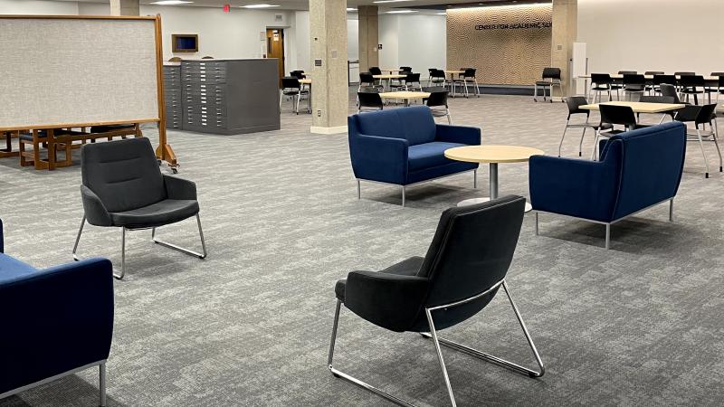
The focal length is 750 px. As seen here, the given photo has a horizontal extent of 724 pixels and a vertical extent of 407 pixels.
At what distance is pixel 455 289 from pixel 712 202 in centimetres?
511

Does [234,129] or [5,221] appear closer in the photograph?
[5,221]

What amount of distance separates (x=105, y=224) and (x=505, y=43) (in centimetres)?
2136

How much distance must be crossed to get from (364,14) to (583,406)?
23.5 metres

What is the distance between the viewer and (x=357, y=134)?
7.54m

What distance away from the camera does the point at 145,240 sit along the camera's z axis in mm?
6195

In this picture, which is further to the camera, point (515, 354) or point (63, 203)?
point (63, 203)

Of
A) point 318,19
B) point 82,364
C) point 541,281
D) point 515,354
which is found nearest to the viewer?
point 82,364

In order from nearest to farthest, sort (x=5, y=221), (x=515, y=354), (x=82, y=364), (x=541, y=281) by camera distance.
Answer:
(x=82, y=364) → (x=515, y=354) → (x=541, y=281) → (x=5, y=221)

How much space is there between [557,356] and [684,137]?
3.40 m

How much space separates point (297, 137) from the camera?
13.2 meters

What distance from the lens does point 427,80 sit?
30.2 metres

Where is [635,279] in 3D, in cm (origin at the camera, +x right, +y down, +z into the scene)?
(182, 50, 498)

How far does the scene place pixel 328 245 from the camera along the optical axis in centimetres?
591

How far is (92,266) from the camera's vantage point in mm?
3076

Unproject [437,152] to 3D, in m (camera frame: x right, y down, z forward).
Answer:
(0.76, -0.52, 7.59)

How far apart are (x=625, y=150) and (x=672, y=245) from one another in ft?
2.89

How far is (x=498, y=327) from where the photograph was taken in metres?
4.15

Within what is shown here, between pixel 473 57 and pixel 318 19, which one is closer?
pixel 318 19

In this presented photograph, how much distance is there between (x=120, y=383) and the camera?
3.52m

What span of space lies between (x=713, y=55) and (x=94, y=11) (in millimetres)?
17452

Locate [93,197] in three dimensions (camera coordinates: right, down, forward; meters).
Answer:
(-1.86, -0.04, 5.20)

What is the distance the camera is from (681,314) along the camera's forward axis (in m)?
4.33
